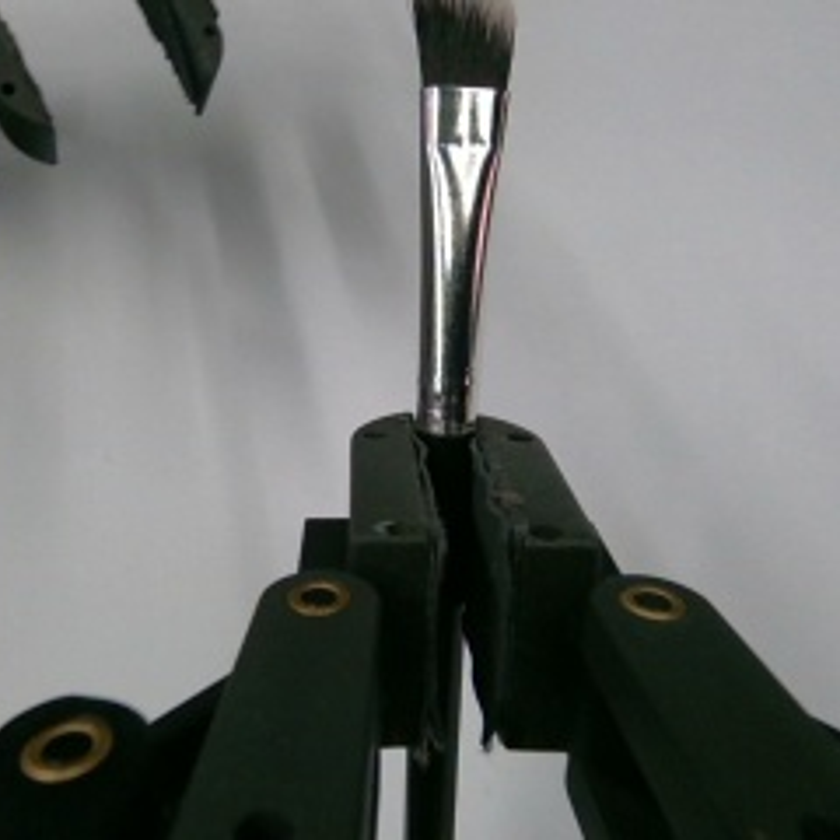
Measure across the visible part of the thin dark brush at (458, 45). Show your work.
Actual size: about 1.1 cm
Endpoints: (418, 45), (512, 45)
Size in pixels = 512 - 418 = 94 px
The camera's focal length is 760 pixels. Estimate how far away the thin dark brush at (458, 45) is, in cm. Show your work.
Depth = focal length * actual size / size in pixels = 760 * 1.1 / 94 = 8.9 cm
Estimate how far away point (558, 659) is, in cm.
7.4
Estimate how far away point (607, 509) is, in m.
0.207
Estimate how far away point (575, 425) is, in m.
0.223
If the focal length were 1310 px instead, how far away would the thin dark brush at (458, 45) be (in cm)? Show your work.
Depth = focal length * actual size / size in pixels = 1310 * 1.1 / 94 = 15.3 cm
